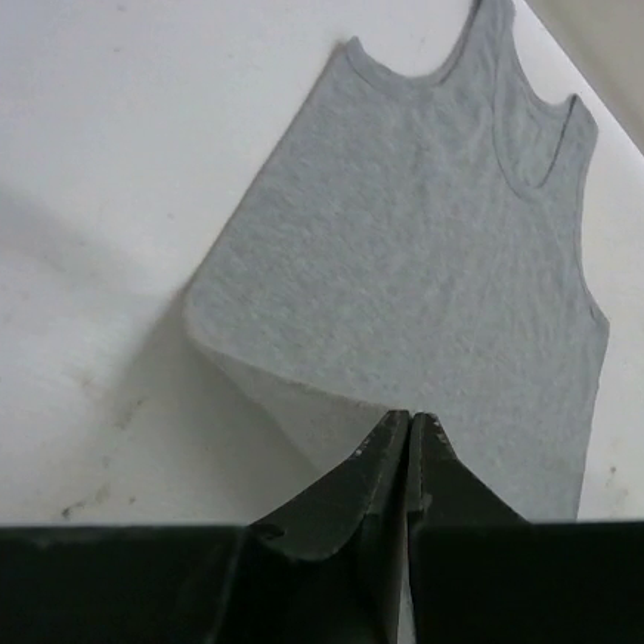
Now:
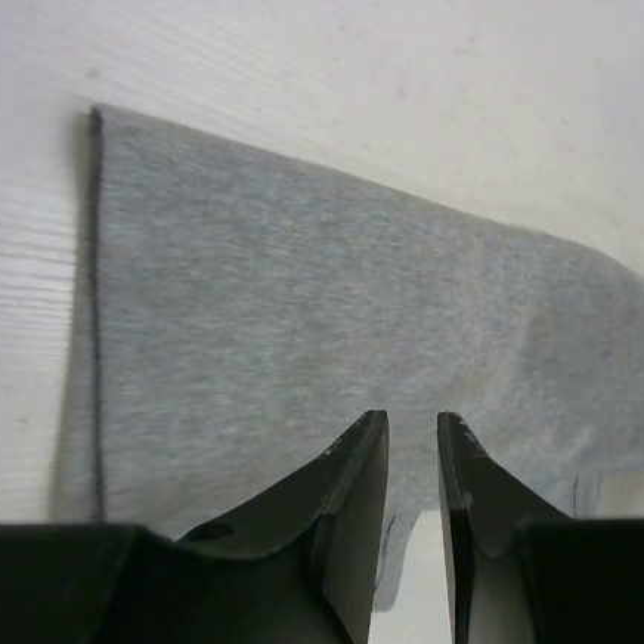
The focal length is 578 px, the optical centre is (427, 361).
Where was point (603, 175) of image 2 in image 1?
[632, 359]
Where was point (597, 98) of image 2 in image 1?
[633, 310]
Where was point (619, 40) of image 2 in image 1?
out of view
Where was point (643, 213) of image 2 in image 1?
out of view
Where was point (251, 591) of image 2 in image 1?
on the gripper
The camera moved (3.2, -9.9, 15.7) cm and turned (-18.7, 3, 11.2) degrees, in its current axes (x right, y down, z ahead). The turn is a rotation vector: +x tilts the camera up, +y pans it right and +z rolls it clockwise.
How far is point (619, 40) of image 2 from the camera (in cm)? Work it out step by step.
In image 1: out of view, so can't triangulate
Estimated depth ≈ 48.4 cm
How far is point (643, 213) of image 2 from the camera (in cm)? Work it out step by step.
In image 1: out of view, so can't triangulate
Estimated depth ≈ 49.4 cm
